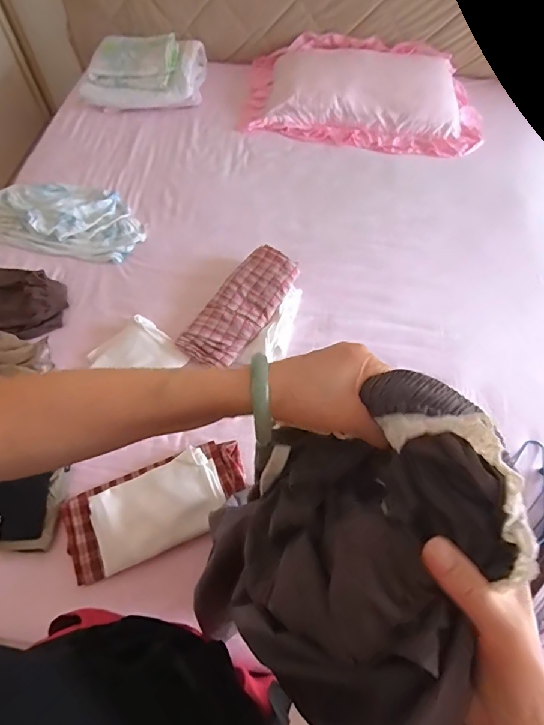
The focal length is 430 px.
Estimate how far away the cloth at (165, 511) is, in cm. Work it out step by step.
Edges: (95, 537), (219, 478)
Real size ~ 27.2 cm
Apparent size = sqrt((219 - 95)**2 + (537 - 478)**2) = 137 px
Distance = focal length * real size / apparent size = 430 * 27.2 / 137 = 85.4 cm
